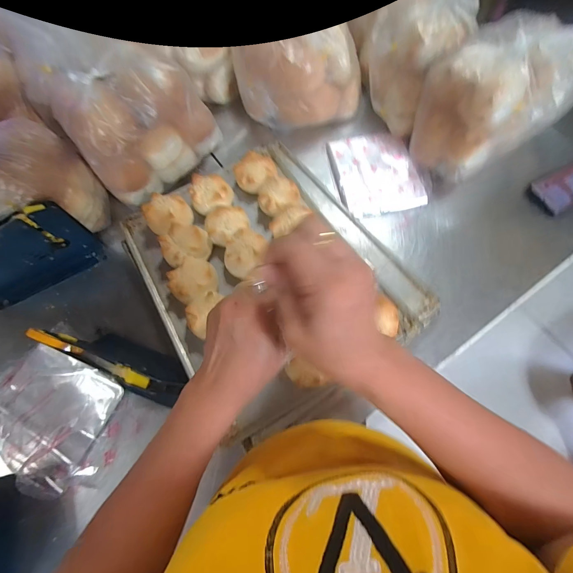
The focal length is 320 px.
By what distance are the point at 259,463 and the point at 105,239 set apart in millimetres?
572

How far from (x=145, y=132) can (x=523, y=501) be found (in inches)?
25.80

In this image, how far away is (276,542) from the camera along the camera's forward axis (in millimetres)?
189

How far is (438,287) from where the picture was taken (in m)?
0.56

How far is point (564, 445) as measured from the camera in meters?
1.08

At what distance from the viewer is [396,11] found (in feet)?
1.89

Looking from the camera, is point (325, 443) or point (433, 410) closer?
point (433, 410)

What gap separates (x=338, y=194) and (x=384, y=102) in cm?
20.9

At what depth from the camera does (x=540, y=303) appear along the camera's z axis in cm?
119.5

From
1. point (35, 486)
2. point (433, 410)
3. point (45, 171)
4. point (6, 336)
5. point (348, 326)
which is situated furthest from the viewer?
point (6, 336)

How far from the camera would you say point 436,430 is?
0.761 ft

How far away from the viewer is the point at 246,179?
22.82 inches

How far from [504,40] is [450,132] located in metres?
0.14

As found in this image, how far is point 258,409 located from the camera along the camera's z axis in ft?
1.56

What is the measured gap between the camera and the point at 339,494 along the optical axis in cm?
21.1

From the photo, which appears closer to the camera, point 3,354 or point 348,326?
point 348,326

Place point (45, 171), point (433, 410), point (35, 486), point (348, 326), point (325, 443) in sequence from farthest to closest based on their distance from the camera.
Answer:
point (45, 171) → point (35, 486) → point (325, 443) → point (433, 410) → point (348, 326)

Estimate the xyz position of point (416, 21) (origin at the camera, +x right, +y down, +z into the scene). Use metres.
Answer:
(0.225, -0.458, 0.546)

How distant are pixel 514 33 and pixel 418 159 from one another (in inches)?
8.51

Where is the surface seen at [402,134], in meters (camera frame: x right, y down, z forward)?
(0.238, -0.311, 0.647)

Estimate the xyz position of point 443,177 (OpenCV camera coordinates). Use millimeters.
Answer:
(314, -218, 632)

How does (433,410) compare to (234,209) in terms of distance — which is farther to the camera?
(234,209)

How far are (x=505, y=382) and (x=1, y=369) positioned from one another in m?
1.45
